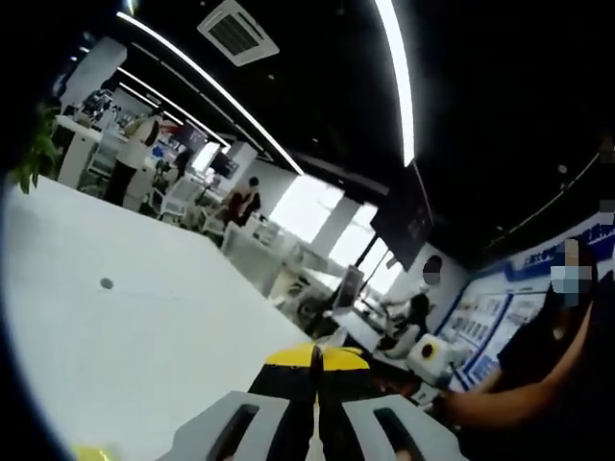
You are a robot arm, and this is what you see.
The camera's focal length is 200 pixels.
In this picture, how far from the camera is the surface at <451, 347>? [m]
0.23
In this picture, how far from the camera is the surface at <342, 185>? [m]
5.07
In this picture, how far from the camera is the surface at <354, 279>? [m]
1.01
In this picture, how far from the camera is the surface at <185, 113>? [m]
4.10
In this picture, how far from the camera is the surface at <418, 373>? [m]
0.24
